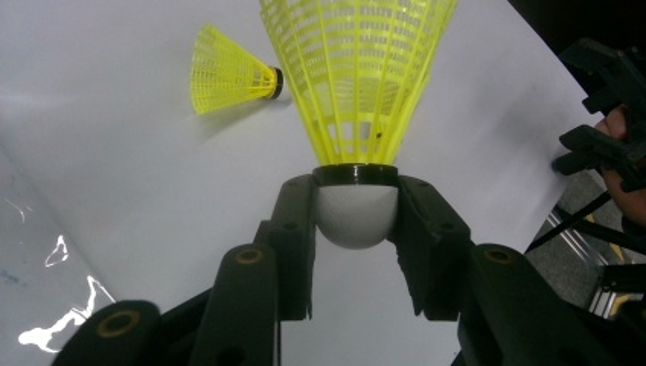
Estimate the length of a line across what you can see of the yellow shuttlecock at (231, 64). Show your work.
True span ≈ 4.7 cm
Edges: (226, 38), (240, 103)
Apparent span = √((240 − 226)² + (103 − 38)²) = 66 px
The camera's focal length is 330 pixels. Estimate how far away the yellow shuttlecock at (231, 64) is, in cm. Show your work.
Distance = focal length × true span / apparent span = 330 × 4.7 / 66 = 23.5 cm
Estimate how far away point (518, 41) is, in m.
0.435
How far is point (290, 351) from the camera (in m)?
0.233
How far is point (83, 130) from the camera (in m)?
0.231
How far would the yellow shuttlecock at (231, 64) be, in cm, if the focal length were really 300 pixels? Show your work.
Distance = focal length × true span / apparent span = 300 × 4.7 / 66 = 21.4 cm
